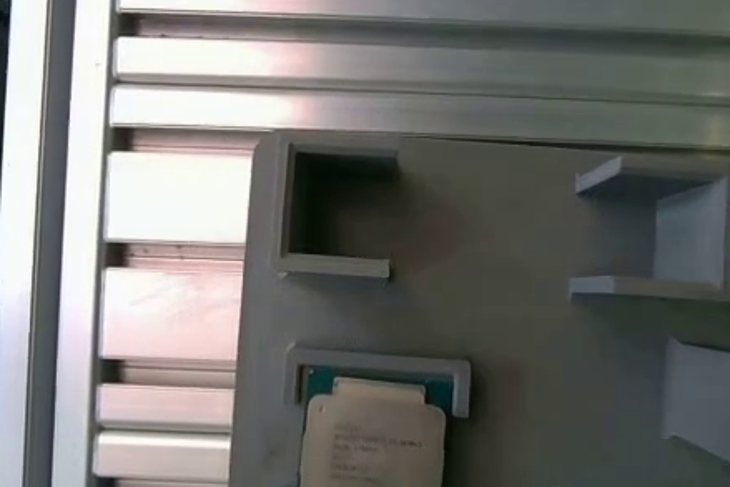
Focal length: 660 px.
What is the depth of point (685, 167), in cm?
18.1
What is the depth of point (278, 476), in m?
0.215
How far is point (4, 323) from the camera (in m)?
0.225
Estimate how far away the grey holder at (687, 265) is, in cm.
18.3
